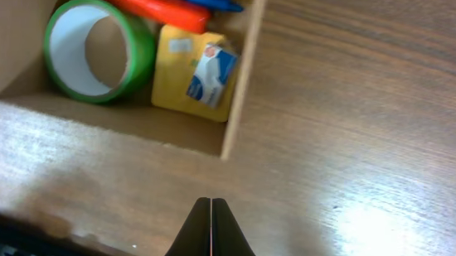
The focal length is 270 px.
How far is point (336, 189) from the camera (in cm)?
27.5
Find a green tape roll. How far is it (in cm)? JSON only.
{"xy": [75, 17], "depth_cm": 24.8}
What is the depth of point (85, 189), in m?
0.333
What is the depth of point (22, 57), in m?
0.224
